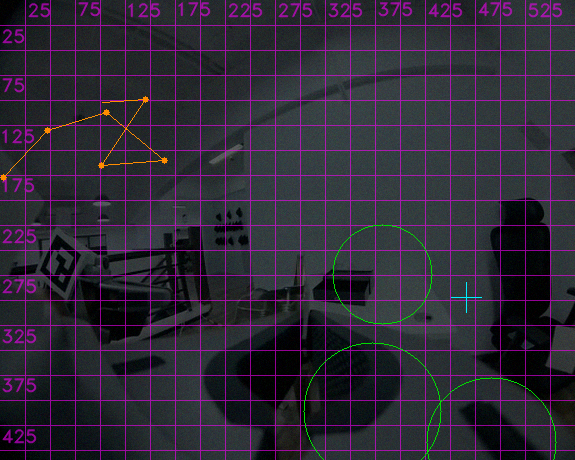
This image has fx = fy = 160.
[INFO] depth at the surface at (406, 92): 746 millimetres
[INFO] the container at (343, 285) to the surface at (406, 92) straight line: 1342 millimetres
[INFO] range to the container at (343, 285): 733 millimetres
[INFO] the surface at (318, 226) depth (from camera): 1162 millimetres
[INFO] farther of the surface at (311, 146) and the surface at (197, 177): The surface at (197, 177)
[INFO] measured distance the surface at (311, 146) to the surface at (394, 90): 751 millimetres
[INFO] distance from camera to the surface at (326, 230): 1125 millimetres
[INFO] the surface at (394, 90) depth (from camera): 789 millimetres
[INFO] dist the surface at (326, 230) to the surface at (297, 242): 258 millimetres
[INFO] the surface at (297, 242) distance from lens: 1262 millimetres
